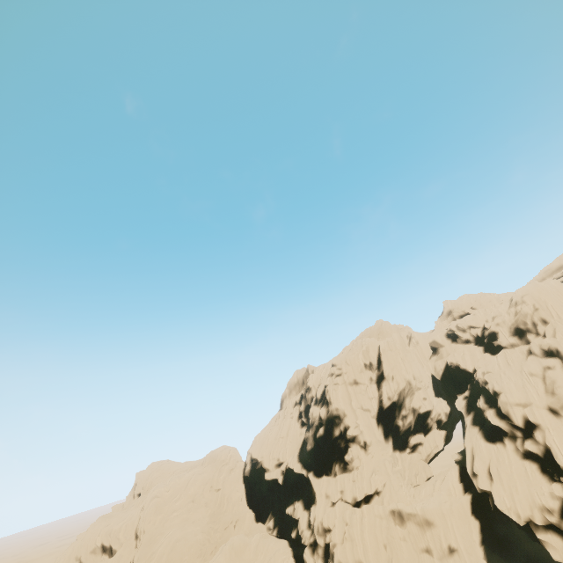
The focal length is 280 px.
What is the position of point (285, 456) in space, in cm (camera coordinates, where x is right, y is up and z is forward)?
(77, -3412, 5500)

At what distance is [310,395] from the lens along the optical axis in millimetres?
57125

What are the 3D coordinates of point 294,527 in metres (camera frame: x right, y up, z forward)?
(2.09, -40.23, 46.06)

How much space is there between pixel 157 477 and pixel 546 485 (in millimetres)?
71102

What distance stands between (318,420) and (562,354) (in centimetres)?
3479

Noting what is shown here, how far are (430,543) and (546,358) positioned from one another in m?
28.0

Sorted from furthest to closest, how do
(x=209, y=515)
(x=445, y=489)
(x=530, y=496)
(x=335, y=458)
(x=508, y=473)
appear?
(x=209, y=515) > (x=335, y=458) > (x=445, y=489) > (x=508, y=473) > (x=530, y=496)

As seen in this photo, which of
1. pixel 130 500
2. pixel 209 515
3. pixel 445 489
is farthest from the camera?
pixel 130 500

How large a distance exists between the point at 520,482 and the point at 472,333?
2844cm

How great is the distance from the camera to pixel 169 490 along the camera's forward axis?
57594mm

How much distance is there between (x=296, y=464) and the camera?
163 feet

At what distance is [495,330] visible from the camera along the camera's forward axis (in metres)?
49.3

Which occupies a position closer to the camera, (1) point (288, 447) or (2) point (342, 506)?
(2) point (342, 506)

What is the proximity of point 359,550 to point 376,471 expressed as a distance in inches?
377

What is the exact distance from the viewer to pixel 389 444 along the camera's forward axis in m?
46.2

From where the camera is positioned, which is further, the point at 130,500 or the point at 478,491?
the point at 130,500

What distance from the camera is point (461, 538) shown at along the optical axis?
33031mm

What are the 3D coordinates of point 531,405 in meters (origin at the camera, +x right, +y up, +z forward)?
(31.70, -15.77, 35.66)

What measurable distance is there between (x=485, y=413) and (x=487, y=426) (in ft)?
5.24

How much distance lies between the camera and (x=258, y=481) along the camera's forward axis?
5938 centimetres

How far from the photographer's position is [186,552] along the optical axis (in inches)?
1804

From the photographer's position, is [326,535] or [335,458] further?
[335,458]

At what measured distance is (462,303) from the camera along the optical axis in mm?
68500
